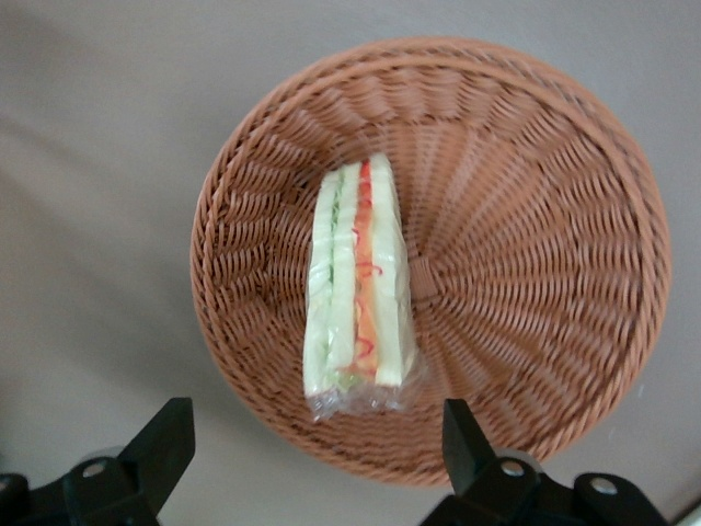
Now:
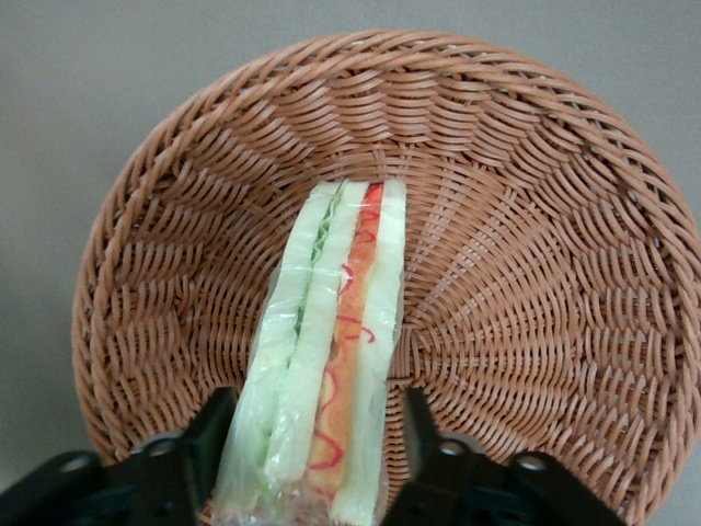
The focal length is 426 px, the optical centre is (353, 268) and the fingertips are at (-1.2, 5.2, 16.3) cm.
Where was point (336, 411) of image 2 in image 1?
[364, 322]
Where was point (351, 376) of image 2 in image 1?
[369, 299]
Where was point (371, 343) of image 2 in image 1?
[381, 275]
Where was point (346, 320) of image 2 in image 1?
[362, 265]
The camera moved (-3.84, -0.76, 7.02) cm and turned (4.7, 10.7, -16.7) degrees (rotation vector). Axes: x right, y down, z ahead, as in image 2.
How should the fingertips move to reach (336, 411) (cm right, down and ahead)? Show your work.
In image 1: (364, 322)
Lens distortion: small
With the camera's turn undone = (364, 322) rotated by (-4.7, -10.7, 16.7) degrees = (263, 348)
Disparity in x = 263 - 336 = -73 px
Pixels from centre = 263 - 353 = -90 px
Depth = (focal length * move right - pixels from centre * move ahead) / disparity = (426 * (-3.84) - (-90) * 7.02) / (-73) = (-1635.84 - (-631.8)) / (-73) = -1004.04 / (-73) = 13.8 cm
Right of the camera = (x - centre x) * depth / focal length = (336 - 353) * 13.8 / 426 = -0.6 cm
Down from the camera = (y - centre y) * depth / focal length = (411 - 268) * 13.8 / 426 = 4.6 cm
From the fingertips = (right, down, depth) - fingertips = (-0.6, 4.6, 13.8) - (-1.2, 5.2, 16.3) = (0.6, -0.6, -2.5) cm
Between the fingers? yes
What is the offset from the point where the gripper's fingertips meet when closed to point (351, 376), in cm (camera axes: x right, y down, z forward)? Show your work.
In image 1: (369, 299)
Lens distortion: small
With the camera's turn undone = (369, 299) rotated by (-4.7, -10.7, 16.7) degrees = (275, 326)
Disparity in x = 275 - 351 = -76 px
Pixels from centre = 275 - 353 = -78 px
Depth = (focal length * move right - pixels from centre * move ahead) / disparity = (426 * (-3.84) - (-78) * 7.02) / (-76) = (-1635.84 - (-547.56)) / (-76) = -1088.28 / (-76) = 14.3 cm
Right of the camera = (x - centre x) * depth / focal length = (351 - 353) * 14.3 / 426 = -0.1 cm
Down from the camera = (y - centre y) * depth / focal length = (376 - 268) * 14.3 / 426 = 3.6 cm
From the fingertips = (right, down, depth) - fingertips = (-0.1, 3.6, 14.3) - (-1.2, 5.2, 16.3) = (1.1, -1.6, -2.0) cm
Between the fingers? no
